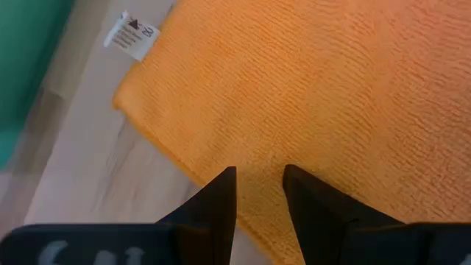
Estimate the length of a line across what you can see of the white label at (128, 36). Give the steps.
True size ≈ 2.4 cm
Edges: (112, 27), (150, 48)
Size in pixels = √((150 - 112)² + (48 - 27)²) = 43 px
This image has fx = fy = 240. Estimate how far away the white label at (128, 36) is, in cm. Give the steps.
Depth = focal length × true size / size in pixels = 240 × 2.4 / 43 = 13.4 cm
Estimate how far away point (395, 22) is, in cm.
9.7
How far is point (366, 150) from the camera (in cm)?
9.7
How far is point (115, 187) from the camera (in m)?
0.134
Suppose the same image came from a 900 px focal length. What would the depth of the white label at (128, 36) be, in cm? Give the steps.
Depth = focal length × true size / size in pixels = 900 × 2.4 / 43 = 50.2 cm
